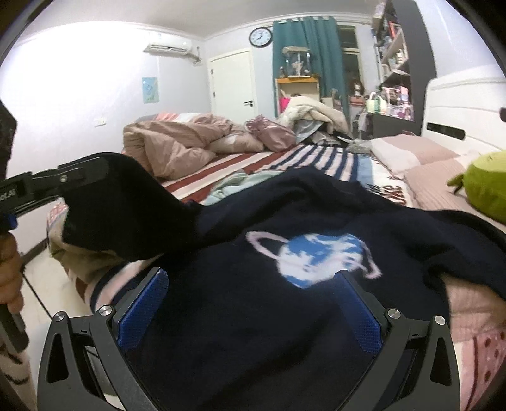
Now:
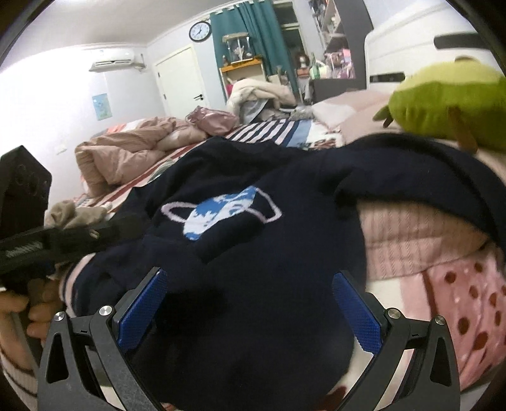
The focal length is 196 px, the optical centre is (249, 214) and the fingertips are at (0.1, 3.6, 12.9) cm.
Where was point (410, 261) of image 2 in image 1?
[470, 329]
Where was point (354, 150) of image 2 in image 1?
[443, 221]
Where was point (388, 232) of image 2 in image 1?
[464, 306]
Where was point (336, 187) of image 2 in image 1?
[431, 257]
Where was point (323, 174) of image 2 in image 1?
[416, 239]
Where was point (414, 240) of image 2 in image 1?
[476, 313]
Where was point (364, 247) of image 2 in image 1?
[448, 316]
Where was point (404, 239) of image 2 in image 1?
[470, 312]
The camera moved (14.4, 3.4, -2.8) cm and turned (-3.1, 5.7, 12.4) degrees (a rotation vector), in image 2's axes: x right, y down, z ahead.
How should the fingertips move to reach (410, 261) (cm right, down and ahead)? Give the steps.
Match in image 1: (470, 329)
Lens distortion: too large to triangulate
Estimated depth ~ 14.7 cm
Right of the camera ~ 16.9 cm
Down from the camera ~ 4.9 cm
Offset = (right, down, depth) - fingertips = (16.9, 4.9, 14.7) - (0.1, 3.6, 12.9) = (16.8, 1.3, 1.8) cm
Between the fingers? no
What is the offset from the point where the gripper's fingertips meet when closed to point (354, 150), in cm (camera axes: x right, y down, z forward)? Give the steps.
Match in image 1: (443, 221)
Lens distortion: too large to triangulate
Estimated depth ~ 27.5 cm
Right of the camera ~ 17.4 cm
Down from the camera ~ -10.6 cm
Offset = (right, down, depth) - fingertips = (17.4, -10.6, 27.5) - (0.1, 3.6, 12.9) = (17.3, -14.2, 14.6) cm
Between the fingers? no
